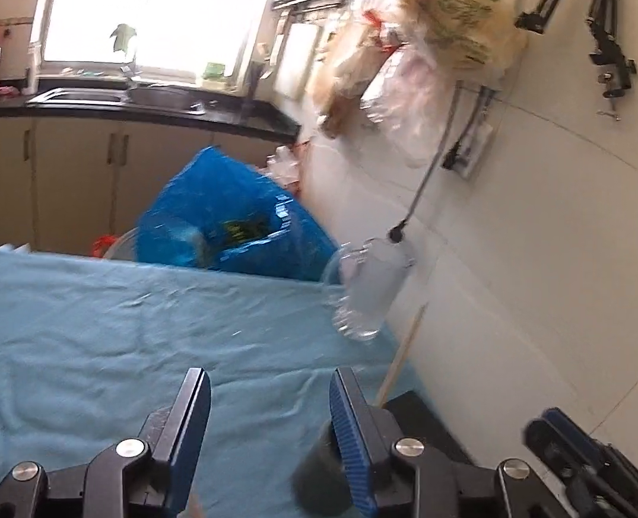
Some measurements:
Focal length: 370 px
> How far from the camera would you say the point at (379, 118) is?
69.6 cm
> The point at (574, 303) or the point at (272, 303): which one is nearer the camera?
the point at (574, 303)
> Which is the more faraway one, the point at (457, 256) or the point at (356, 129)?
the point at (356, 129)
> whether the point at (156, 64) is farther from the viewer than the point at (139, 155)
yep
